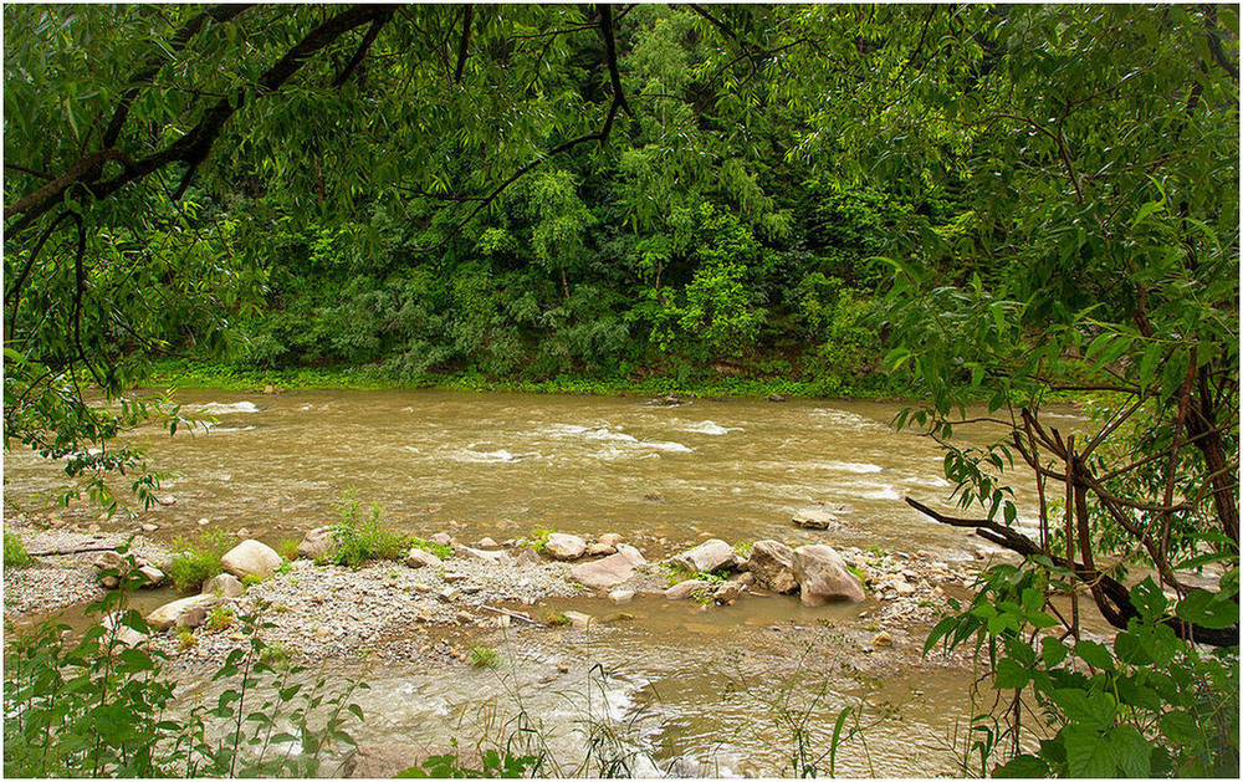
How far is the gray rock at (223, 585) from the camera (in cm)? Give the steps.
Opposite edges: (205, 581), (246, 589)
Actual size ~ 32.0 cm
Apparent size = sqrt((246 - 205)**2 + (589 - 581)**2) = 42 px
Focal length ~ 720 px
Depth = focal length * actual size / apparent size = 720 * 32.0 / 42 = 548.6 cm
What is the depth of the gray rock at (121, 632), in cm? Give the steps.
Opposite edges: (104, 617), (140, 644)
Actual size ~ 29.7 cm
Apparent size = sqrt((140 - 104)**2 + (644 - 617)**2) = 45 px
Depth = focal length * actual size / apparent size = 720 * 29.7 / 45 = 475.2 cm
